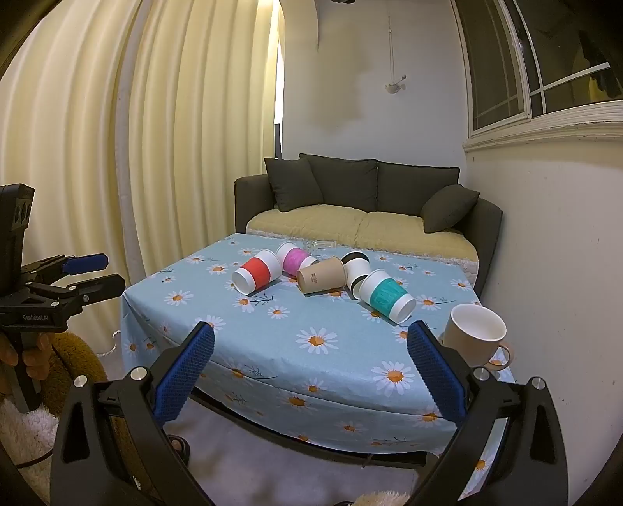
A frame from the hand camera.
Prompt: Tell me the distance from the viewpoint to pixel (305,98).
Response: The camera is 153.4cm from pixel (305,98).

Prompt: The pink-sleeved cup at pixel (294,259) and the beige mug at pixel (473,335): which of them is farther from the lens?
Response: The pink-sleeved cup.

Prompt: distance from the red-sleeved cup at pixel (257,274) to the teal-sleeved cup at pixel (388,296)?
Response: 25.3cm or so.

Prompt: Give the depth of the red-sleeved cup at pixel (257,274) relative to the camera.
Response: Estimated at 47.0cm.

Prompt: Is the teal-sleeved cup at pixel (388,296) nearer the camera than the plain brown cup at pixel (322,275) is? Write 1 for yes and 0 for no.
Response: 1

Prompt: What is the distance between the camera and the black-and-white cup at pixel (356,269)?
Response: Somewhere near 47.7cm.

Prompt: am i right that pixel (338,255) is further from camera than pixel (234,152)
Write 1 for yes and 0 for no.
Response: 0

